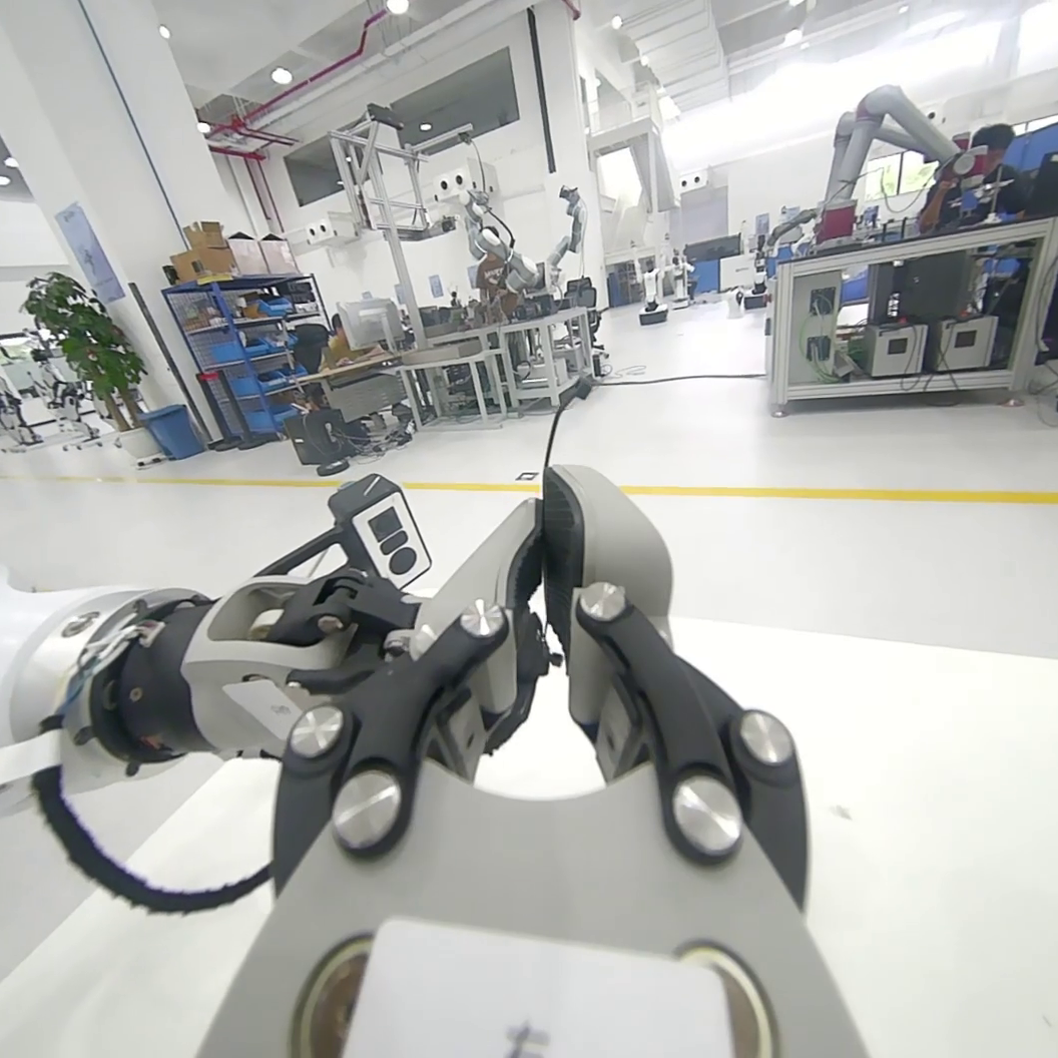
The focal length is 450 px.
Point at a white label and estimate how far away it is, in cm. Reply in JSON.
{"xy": [443, 990], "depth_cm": 4.3}
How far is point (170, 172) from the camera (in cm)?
390.2
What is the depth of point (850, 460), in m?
2.186
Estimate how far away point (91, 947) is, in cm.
30.3
